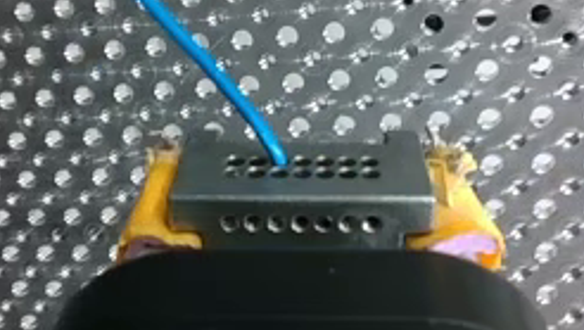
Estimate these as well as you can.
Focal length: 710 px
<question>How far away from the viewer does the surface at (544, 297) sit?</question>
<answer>33.7 centimetres</answer>
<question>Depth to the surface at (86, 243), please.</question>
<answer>35.9 centimetres</answer>
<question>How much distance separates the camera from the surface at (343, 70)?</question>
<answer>30.6 centimetres</answer>
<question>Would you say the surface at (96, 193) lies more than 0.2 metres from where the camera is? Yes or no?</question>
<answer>Yes</answer>
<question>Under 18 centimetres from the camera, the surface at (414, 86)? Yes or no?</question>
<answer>No</answer>
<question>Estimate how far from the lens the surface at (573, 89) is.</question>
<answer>29.9 centimetres</answer>
